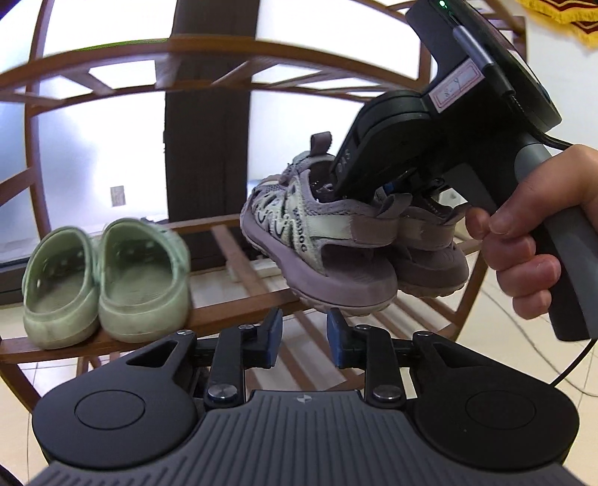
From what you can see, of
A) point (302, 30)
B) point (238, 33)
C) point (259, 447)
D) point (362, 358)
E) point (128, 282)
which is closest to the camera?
point (259, 447)

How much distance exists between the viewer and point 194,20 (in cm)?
44.8

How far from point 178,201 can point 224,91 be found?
291 mm

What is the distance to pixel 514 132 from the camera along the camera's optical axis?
110mm

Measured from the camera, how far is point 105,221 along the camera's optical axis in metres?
0.57

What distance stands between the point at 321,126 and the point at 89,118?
626 millimetres

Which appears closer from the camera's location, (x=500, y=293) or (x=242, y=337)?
(x=242, y=337)

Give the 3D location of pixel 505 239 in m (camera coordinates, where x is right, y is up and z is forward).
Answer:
(0.107, 0.004, 0.121)

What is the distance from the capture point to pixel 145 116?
20.72 inches

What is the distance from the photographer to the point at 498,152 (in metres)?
0.12

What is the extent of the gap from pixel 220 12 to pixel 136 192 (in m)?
0.48

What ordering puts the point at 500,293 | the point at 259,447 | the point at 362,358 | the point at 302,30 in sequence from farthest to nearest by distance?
the point at 500,293
the point at 302,30
the point at 362,358
the point at 259,447

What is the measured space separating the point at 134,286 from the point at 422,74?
1.978ft

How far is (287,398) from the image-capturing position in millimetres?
60

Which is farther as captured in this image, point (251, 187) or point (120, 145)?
point (251, 187)

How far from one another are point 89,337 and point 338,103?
31.90 inches

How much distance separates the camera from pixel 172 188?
2.029 ft

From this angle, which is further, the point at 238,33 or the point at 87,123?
the point at 238,33

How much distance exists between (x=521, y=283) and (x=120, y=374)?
0.17 m

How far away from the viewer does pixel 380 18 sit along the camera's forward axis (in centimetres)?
67.0

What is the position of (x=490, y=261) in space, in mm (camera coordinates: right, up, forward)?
(105, -9, 133)

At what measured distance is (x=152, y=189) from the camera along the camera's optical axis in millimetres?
610

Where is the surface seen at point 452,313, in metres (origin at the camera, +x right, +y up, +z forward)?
(0.306, -0.139, 0.511)
